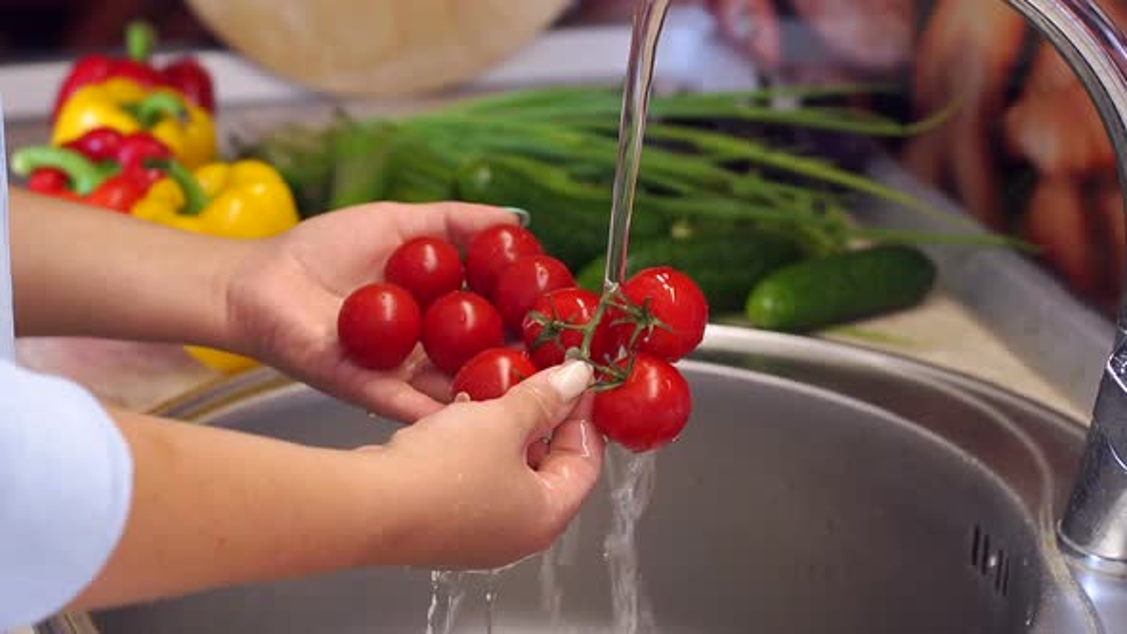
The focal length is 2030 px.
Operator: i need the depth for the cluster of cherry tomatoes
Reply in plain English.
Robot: Around 74.0 cm.
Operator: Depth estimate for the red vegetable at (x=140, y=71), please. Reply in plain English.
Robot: It's 118.0 cm away.
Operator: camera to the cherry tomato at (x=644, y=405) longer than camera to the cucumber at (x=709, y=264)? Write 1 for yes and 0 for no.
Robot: 0
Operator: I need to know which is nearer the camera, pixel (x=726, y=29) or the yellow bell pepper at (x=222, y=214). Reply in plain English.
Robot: The nearer one is the yellow bell pepper at (x=222, y=214).
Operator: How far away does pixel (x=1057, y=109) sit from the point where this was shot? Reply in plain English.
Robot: Maybe 94.7 cm.
